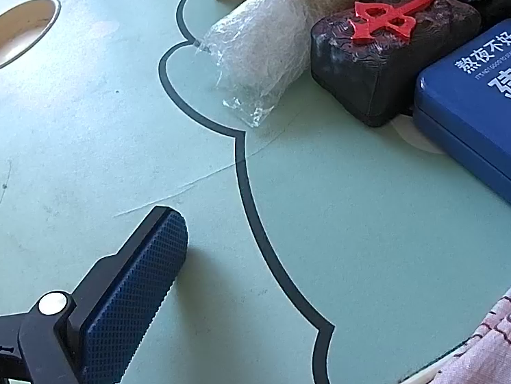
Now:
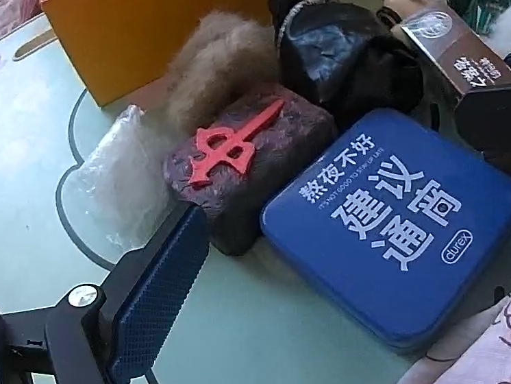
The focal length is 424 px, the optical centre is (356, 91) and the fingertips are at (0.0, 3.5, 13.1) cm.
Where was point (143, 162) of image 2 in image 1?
[292, 24]
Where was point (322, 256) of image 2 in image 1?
[480, 115]
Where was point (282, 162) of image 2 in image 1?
[439, 38]
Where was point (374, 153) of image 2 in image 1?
out of view
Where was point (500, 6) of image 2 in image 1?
out of view
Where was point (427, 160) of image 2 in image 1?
out of view
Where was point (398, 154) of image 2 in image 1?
out of view
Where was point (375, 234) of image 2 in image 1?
out of view
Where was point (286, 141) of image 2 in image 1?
[443, 22]
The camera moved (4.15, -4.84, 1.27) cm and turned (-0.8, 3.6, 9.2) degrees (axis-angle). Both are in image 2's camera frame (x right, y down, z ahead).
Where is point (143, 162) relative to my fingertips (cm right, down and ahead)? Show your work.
Same point in image 1: (292, 24)
Lens distortion: large, but it mostly cancels out here
Corrected for the turn = (292, 24) rotated by (0.8, -3.6, -9.2) degrees = (254, 30)
Shift in y = 30 − 162 = -132 px
Pixels from centre = 30 − 91 = -61 px
Depth = (focal length × move down − pixels from centre × move ahead) / shift = (424 × (-4.84) − (-61) × 1.27) / (-132) = (-2052.16 − (-77.47)) / (-132) = -1974.69 / (-132) = 15.0 cm
Right of the camera ≈ -8.4 cm
Down from the camera ≈ 2.8 cm
From the fingertips = (right, down, depth) − fingertips = (-8.4, 2.8, 15.0) − (0.0, 3.5, 13.1) = (-8.4, -0.7, 1.9) cm
If I closed now, would that point be between the fingertips? no
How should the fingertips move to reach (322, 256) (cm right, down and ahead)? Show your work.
Same point in image 1: (480, 115)
Lens distortion: small
Corrected for the turn = (480, 115) rotated by (0.8, -3.6, -9.2) degrees = (453, 91)
Shift in y = 91 − 256 = -165 px
Pixels from centre = 91 − 91 = 0 px
Depth = (focal length × move down − pixels from centre × move ahead) / shift = (424 × (-4.84) − 0 × 1.27) / (-165) = (-2052.16 − 0) / (-165) = -2052.16 / (-165) = 12.4 cm
Right of the camera ≈ -1.0 cm
Down from the camera ≈ 5.1 cm
From the fingertips = (right, down, depth) − fingertips = (-1.0, 5.1, 12.4) − (0.0, 3.5, 13.1) = (-1.0, 1.6, -0.7) cm
If I closed now, would that point be between the fingertips? maybe
